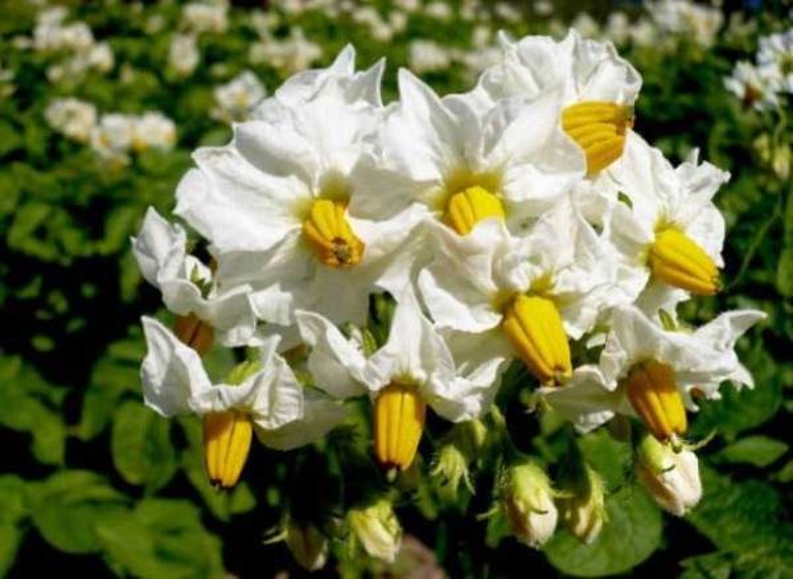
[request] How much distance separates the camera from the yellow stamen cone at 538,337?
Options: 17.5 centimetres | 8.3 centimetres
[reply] 17.5 centimetres
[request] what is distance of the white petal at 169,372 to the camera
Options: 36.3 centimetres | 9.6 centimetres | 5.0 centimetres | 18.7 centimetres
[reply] 18.7 centimetres
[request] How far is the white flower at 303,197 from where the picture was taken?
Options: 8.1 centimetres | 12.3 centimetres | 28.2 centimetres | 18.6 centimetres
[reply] 18.6 centimetres
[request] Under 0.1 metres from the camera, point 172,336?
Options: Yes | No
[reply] No
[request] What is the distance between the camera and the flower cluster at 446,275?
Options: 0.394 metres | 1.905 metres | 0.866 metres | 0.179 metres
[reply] 0.179 metres
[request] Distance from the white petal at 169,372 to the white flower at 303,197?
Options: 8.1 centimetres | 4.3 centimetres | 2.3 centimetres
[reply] 2.3 centimetres
